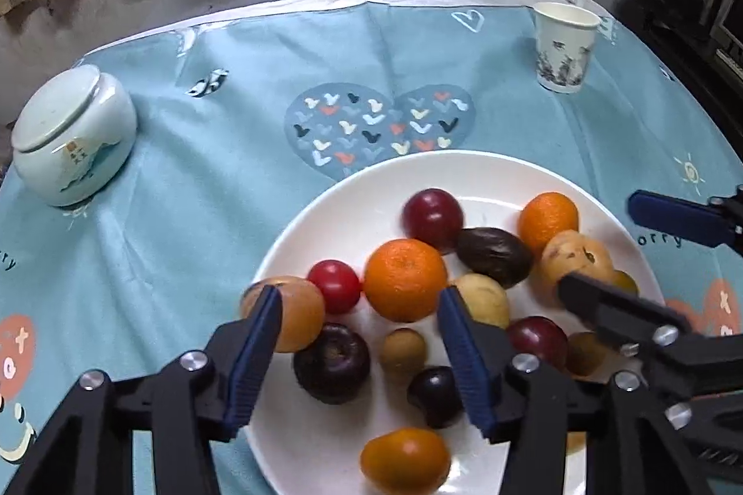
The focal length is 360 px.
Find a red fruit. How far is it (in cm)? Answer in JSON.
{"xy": [340, 287], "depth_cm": 18.5}
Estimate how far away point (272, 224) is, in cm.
24.4
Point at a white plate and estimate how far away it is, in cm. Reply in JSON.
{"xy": [307, 445], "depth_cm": 15.2}
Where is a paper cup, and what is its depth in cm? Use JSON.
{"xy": [565, 29], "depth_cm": 26.9}
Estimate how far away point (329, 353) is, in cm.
16.7
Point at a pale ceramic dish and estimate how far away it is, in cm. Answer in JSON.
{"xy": [75, 130], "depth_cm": 22.1}
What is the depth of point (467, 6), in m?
0.415
